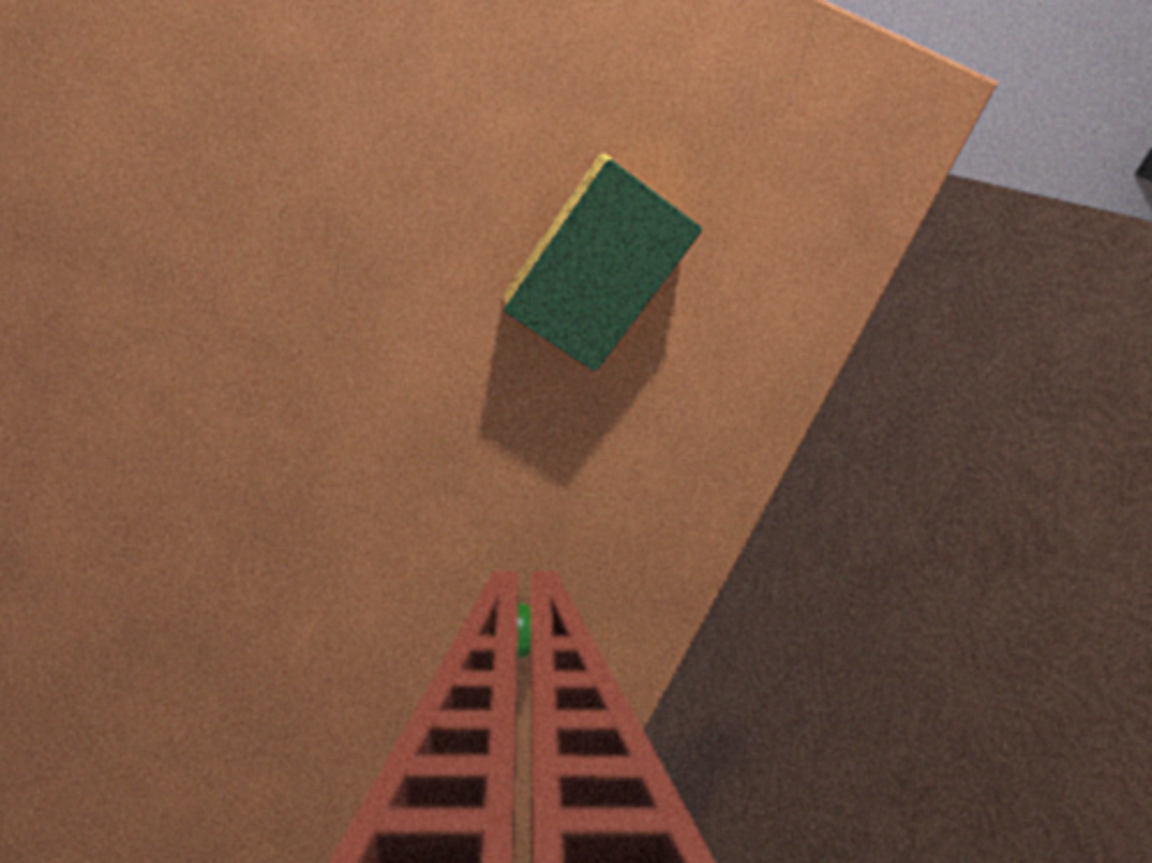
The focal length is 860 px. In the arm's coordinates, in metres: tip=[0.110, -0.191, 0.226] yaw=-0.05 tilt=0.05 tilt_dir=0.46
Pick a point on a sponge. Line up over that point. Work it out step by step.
Sponge: pixel (599, 264)
Where the gripper would land: (502, 243)
Gap right in the image ≈ 0.046 m
Gap up in the image ≈ -0.004 m
Image right, in the arm's axes = (cos(yaw), sin(yaw)) = (cos(-0.05), sin(-0.05)) = (0.999, -0.050)
Image up, in the arm's axes = (-sin(yaw), cos(yaw)) = (0.050, 0.999)
Move = gap right × image right + gap up × image up = 0.046 × (0.999, -0.050) + (-0.004) × (0.050, 0.999) = (0.046, -0.006) m
Goal = tip + move = (0.110, -0.191) + (0.046, -0.006) = (0.156, -0.197) m
Distance to move = √(0.046² + (-0.006)²) = 0.046 m
Lined up to begin with (within 0.02 m)? 0.046 ≥ 0.02, so no
